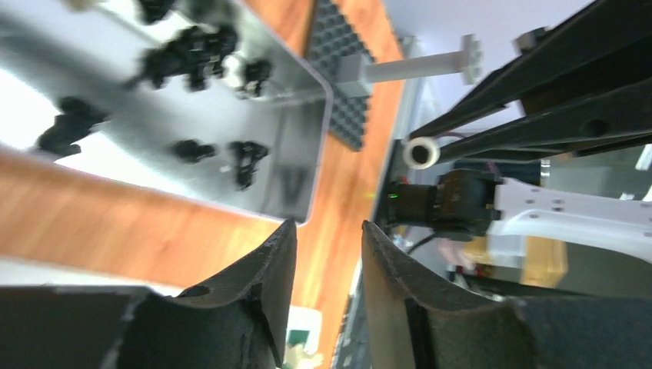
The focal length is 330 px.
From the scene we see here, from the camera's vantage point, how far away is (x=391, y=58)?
503 mm

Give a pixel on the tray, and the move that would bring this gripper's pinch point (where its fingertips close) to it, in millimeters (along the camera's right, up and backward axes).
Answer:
(292, 185), offset (-30, 19, -114)

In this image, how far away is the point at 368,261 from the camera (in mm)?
122

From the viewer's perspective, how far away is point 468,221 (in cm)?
41.2

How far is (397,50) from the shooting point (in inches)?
20.55

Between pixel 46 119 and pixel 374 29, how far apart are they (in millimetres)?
397

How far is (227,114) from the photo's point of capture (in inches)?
9.48

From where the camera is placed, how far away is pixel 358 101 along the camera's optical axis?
390 millimetres

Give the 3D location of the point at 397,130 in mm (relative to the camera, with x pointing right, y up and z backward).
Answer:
(104, 91, -529)

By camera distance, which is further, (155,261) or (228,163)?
(228,163)

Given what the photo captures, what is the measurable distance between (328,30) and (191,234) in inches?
9.36

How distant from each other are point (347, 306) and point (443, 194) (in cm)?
19.0

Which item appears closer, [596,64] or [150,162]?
[596,64]

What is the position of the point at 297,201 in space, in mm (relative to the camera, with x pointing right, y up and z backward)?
(-27, -10, -256)

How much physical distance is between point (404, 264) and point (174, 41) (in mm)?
182

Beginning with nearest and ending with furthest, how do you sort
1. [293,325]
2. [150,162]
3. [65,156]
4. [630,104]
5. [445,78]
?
[630,104]
[65,156]
[150,162]
[293,325]
[445,78]

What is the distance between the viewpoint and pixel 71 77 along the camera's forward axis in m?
0.16

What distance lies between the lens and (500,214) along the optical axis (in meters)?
0.40
